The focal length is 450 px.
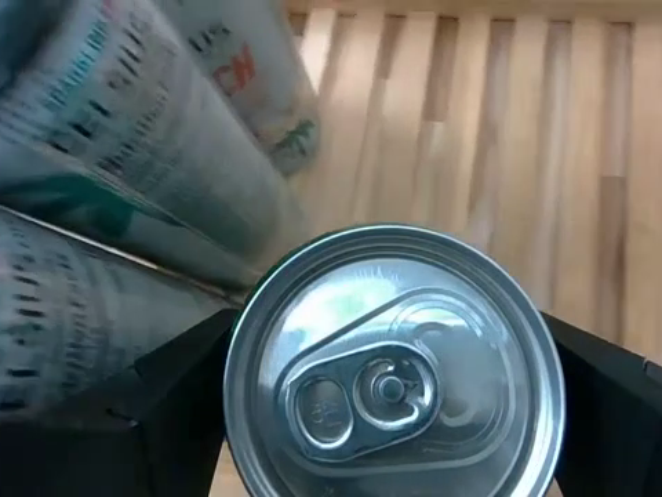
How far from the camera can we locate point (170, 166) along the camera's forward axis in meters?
0.098

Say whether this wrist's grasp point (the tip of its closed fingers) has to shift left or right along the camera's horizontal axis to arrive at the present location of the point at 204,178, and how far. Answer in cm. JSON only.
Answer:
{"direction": "left", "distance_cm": 4.2}

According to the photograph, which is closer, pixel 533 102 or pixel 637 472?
pixel 637 472

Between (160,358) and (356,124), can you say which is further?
(356,124)

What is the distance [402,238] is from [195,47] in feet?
0.288

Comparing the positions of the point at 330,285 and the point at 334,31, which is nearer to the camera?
the point at 330,285

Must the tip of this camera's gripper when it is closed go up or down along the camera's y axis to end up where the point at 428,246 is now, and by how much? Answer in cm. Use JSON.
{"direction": "up", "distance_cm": 2.0}

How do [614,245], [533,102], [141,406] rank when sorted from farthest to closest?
[533,102]
[614,245]
[141,406]

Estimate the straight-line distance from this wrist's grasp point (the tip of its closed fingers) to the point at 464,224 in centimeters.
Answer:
11.2

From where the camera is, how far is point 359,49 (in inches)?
9.36

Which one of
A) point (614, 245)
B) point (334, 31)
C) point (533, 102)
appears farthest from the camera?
point (334, 31)

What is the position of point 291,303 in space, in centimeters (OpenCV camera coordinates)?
(-0.7, 1.0, 7.9)

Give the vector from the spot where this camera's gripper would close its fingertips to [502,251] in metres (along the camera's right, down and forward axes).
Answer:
(0.065, -0.018, 0.089)

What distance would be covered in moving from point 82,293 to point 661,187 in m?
0.223

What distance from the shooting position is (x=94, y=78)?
73 millimetres

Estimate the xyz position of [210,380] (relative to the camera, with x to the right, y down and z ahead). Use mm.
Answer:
(-23, 25, 83)

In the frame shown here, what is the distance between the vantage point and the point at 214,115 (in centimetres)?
10.7

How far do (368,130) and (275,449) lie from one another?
0.587ft

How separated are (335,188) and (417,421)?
0.160 meters

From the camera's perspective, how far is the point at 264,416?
0.249 ft

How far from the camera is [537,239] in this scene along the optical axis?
0.197 metres

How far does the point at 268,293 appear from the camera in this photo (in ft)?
0.257

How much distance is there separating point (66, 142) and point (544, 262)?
183 millimetres

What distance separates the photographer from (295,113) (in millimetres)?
192

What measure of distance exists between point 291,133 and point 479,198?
91 millimetres

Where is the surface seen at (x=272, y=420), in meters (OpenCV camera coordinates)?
(-0.010, 0.029, 0.076)

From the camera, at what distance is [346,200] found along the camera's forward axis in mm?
218
